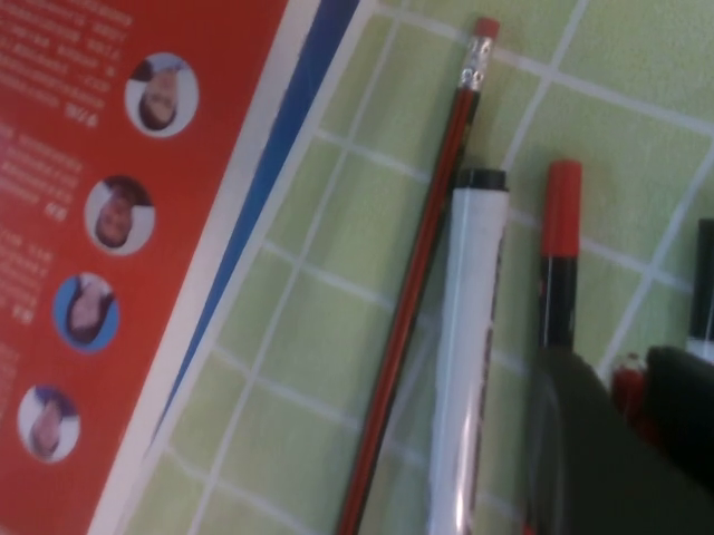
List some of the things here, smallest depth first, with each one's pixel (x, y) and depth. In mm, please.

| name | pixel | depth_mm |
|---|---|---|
| black marker cap | [702, 319] | 174 |
| red and black pen | [560, 245] | 189 |
| white marker | [480, 203] | 190 |
| black marker cap | [479, 178] | 190 |
| red pencil | [464, 106] | 196 |
| red magazine | [123, 187] | 207 |

